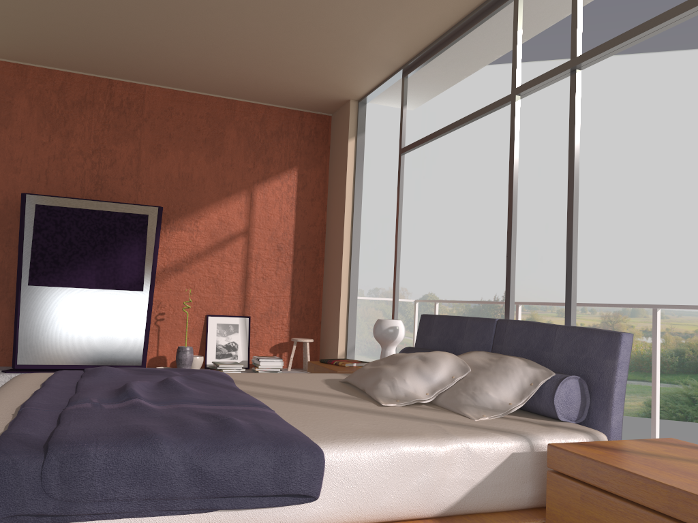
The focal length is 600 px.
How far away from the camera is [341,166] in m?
6.51

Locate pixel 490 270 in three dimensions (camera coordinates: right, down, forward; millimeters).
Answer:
(5236, 315, 22377)

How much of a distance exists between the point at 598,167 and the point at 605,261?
3.37 m

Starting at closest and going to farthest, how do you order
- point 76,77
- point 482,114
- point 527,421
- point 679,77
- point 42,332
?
point 527,421, point 482,114, point 42,332, point 76,77, point 679,77

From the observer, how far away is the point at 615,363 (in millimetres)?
2383

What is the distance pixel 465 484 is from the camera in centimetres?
200

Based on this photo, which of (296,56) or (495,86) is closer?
(296,56)

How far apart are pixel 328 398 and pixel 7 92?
16.0 ft

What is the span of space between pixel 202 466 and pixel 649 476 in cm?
122

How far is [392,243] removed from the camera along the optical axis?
23632 mm

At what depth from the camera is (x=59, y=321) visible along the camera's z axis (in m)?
5.37

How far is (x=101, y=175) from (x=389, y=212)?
18.3 metres

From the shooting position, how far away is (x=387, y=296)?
23.5 meters

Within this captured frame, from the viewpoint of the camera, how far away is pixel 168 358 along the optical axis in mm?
6135

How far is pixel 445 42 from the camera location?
4826 millimetres

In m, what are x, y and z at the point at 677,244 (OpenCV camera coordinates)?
(11.16, -0.57, 20.51)

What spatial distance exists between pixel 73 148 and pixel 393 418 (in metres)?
4.91

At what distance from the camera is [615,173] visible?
21.3 m

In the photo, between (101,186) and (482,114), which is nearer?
(482,114)

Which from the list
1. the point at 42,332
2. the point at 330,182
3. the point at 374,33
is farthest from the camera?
the point at 330,182

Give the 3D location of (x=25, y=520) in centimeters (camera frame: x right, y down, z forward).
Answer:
(-81, 65, 152)

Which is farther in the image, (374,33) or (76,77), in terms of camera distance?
(76,77)

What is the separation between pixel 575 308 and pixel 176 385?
213 centimetres
